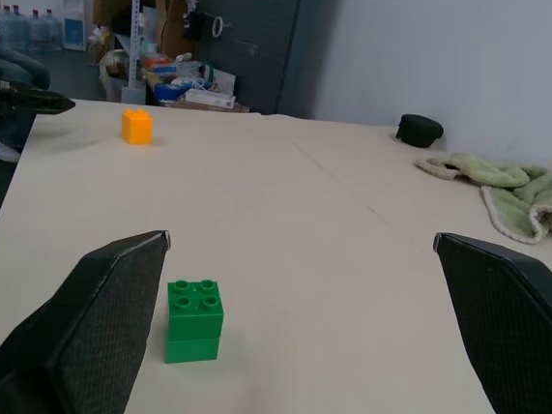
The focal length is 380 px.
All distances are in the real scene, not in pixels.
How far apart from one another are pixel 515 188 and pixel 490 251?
70.9 centimetres

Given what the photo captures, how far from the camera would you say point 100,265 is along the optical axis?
72 millimetres

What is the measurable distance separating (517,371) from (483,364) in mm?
10

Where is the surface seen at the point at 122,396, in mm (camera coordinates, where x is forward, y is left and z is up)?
(72, 29, -36)

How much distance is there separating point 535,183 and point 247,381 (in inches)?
25.37

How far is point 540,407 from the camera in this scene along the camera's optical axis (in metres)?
0.062

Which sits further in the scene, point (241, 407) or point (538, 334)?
point (241, 407)

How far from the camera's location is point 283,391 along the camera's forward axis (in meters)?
0.225

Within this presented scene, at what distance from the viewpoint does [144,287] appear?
0.281ft

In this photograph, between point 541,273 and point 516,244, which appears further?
point 516,244

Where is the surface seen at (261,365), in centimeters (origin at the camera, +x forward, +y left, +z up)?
(23.9, 0.9, -9.9)

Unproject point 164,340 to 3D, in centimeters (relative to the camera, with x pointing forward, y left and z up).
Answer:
(24.2, 7.1, -8.5)

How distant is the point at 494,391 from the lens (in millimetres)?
74

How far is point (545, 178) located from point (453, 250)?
2.321 feet

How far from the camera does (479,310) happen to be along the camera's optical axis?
0.080 metres

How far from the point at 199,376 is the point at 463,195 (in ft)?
1.742

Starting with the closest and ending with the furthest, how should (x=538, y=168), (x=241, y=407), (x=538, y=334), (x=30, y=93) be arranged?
(x=538, y=334) → (x=241, y=407) → (x=30, y=93) → (x=538, y=168)

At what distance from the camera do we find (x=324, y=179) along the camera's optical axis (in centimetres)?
55.7

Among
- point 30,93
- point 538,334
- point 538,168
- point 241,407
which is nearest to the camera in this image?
point 538,334

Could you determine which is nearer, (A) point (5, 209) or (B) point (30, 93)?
(A) point (5, 209)

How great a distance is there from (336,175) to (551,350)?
53.2 centimetres

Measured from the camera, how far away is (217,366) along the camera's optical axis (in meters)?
0.232

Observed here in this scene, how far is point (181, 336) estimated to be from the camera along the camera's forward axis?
21.9cm
